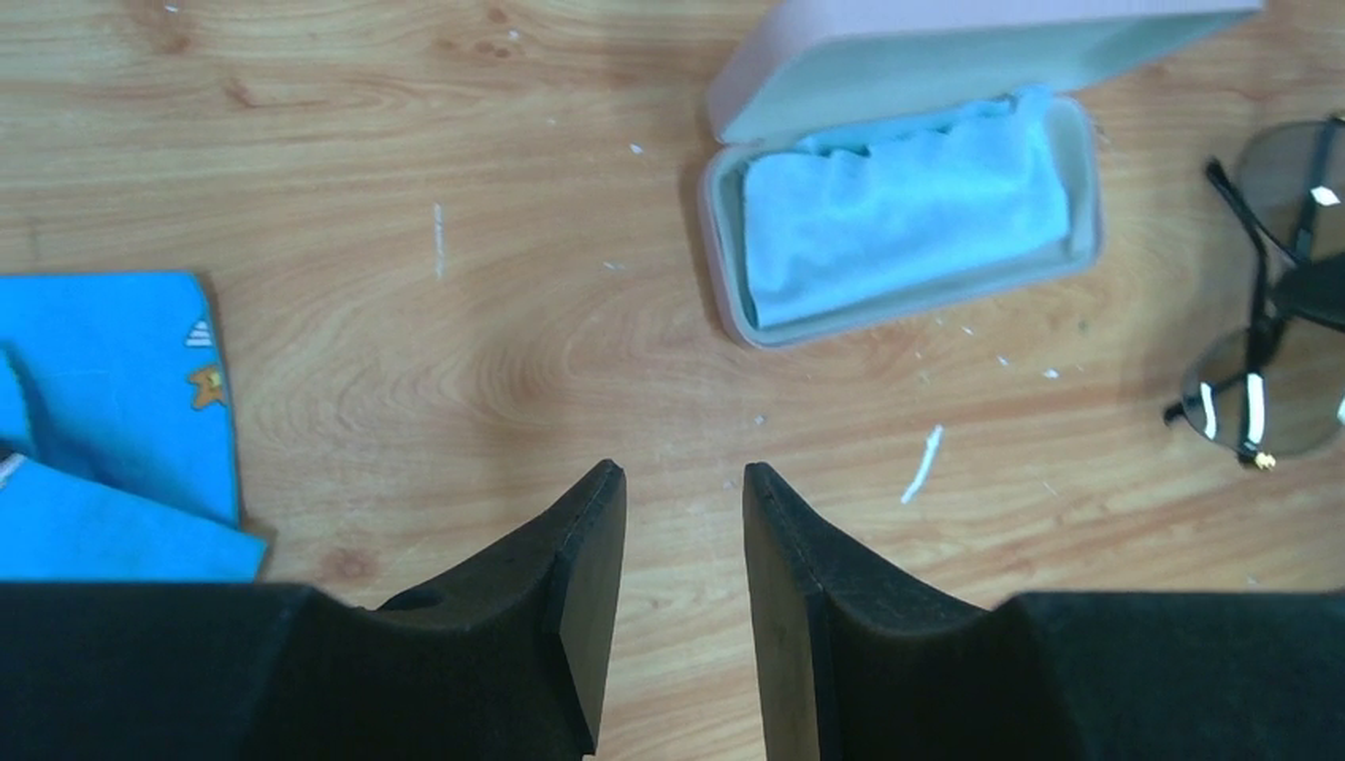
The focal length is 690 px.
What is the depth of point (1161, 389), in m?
0.305
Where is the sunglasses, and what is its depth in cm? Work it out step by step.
Pixel: (1277, 397)
Edges: (1253, 138), (1253, 468)
Size in pixels = 468 - 138 = 330 px
Physical size ≈ 15.3 cm
Depth = focal length × physical size / size in pixels = 690 × 15.3 / 330 = 32.0 cm
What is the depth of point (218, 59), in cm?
19.1
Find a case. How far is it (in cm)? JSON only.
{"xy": [722, 254], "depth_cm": 22.8}
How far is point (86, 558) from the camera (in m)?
0.172
